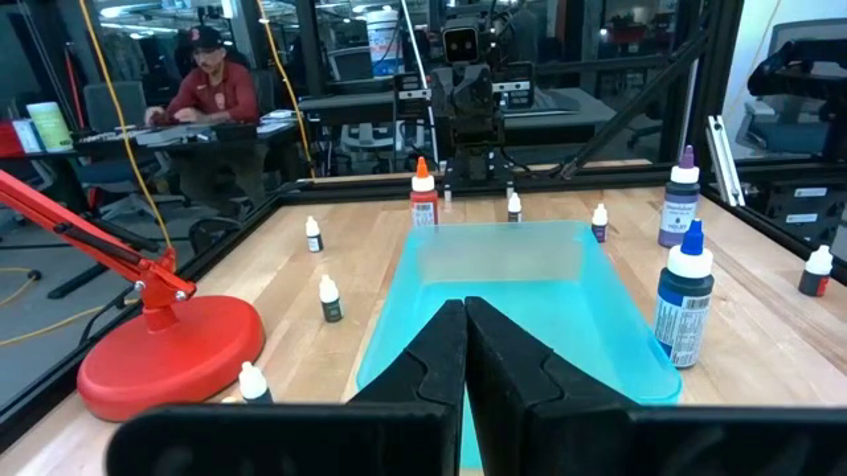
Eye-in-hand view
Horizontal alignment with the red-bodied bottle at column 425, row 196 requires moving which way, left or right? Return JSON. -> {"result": "left"}
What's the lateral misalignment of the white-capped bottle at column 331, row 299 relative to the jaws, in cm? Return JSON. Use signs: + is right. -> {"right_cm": -10.6}
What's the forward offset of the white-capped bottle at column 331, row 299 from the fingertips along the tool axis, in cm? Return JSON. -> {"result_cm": 28.2}
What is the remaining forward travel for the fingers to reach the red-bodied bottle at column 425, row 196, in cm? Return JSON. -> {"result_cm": 42.6}
